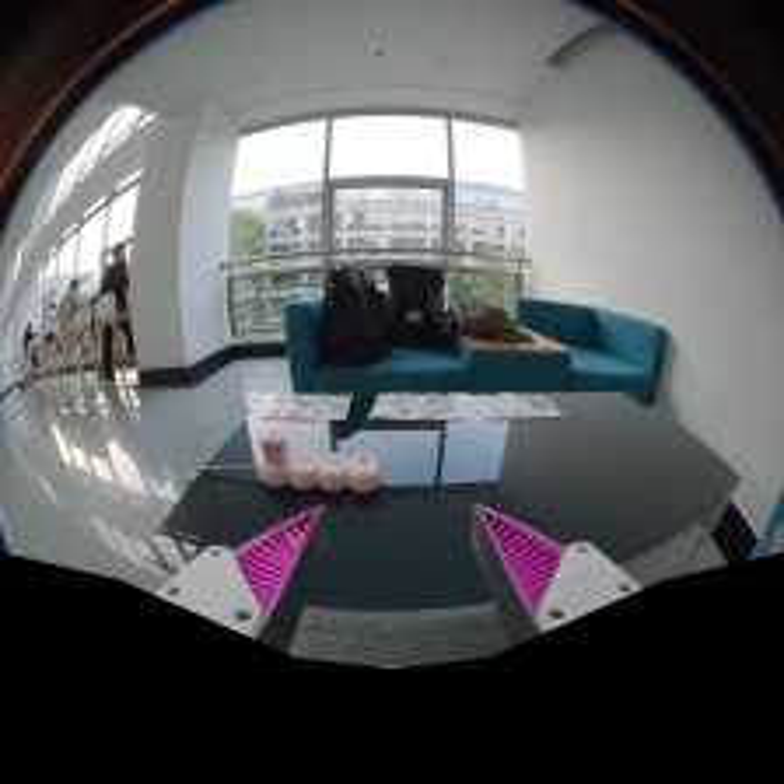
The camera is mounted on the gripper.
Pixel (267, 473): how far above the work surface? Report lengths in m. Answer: It's 0.029 meters up.
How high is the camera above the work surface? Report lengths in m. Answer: It's 0.304 meters up.
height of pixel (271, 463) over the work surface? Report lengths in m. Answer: It's 0.039 meters up.
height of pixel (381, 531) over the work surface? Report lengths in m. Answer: Its height is 0.000 meters.
